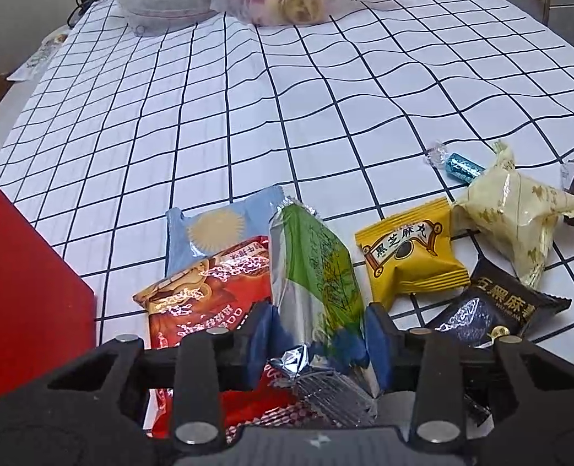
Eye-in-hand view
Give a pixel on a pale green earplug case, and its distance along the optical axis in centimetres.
I can't spot any pale green earplug case.
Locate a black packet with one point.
494,303
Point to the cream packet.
515,209
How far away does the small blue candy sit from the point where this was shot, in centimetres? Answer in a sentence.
In this image, the depth of the small blue candy is roughly 25 cm.
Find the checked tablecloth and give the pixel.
267,110
